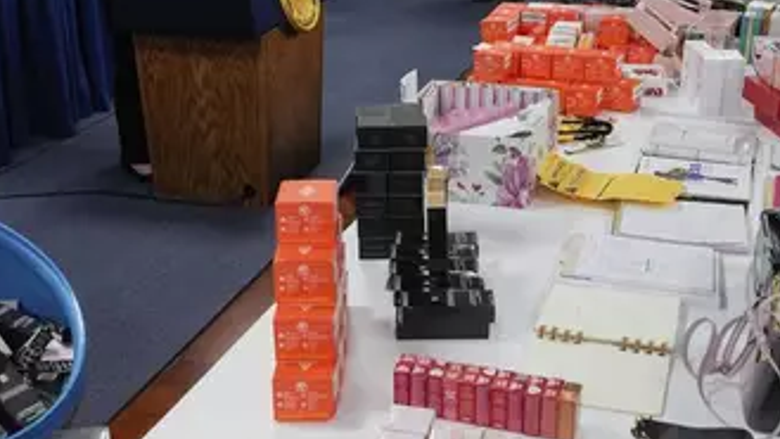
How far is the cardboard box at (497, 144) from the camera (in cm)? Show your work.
Edges: (420, 105), (557, 105)
Real size ≈ 25.0 cm
Apparent size = 557 - 420 = 137 px
Focal length ≈ 1050 px
Distance = focal length * real size / apparent size = 1050 * 25.0 / 137 = 191.6 cm
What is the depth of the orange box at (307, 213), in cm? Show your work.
Edges: (274, 214), (341, 214)
Real size ≈ 8.2 cm
Apparent size = 341 - 274 = 67 px
Distance = focal length * real size / apparent size = 1050 * 8.2 / 67 = 128.5 cm
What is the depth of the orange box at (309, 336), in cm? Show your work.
Edges: (273, 332), (346, 332)
Real size ≈ 9.0 cm
Apparent size = 346 - 273 = 73 px
Distance = focal length * real size / apparent size = 1050 * 9.0 / 73 = 129.5 cm
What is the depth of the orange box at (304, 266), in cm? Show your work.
Edges: (273, 270), (344, 270)
Real size ≈ 8.7 cm
Apparent size = 344 - 273 = 71 px
Distance = focal length * real size / apparent size = 1050 * 8.7 / 71 = 128.7 cm
